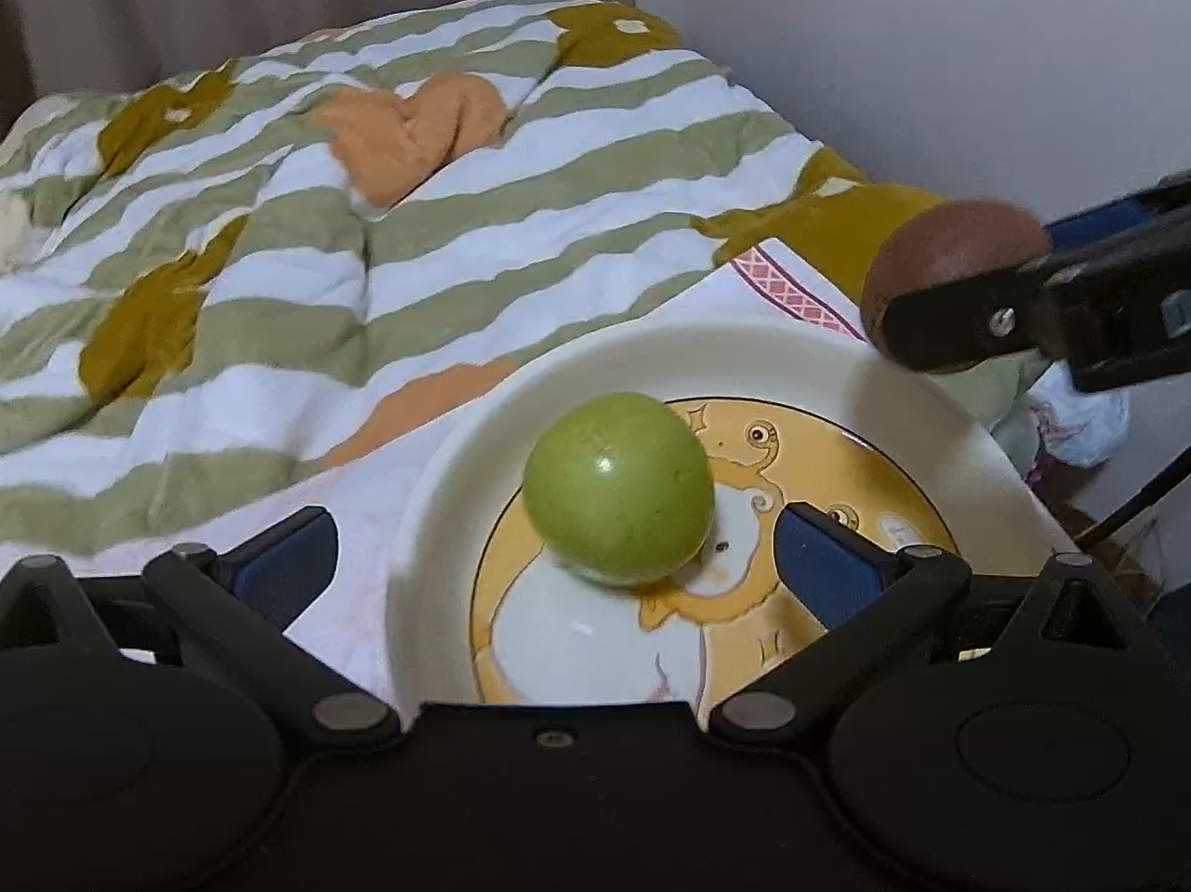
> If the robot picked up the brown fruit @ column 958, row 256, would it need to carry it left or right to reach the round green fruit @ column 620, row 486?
left
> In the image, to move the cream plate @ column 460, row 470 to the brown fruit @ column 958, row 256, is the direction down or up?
up
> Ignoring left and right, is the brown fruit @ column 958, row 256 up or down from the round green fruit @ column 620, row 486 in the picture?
up
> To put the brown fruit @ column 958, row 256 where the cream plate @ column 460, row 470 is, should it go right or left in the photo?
left
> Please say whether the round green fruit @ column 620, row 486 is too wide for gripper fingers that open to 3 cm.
yes
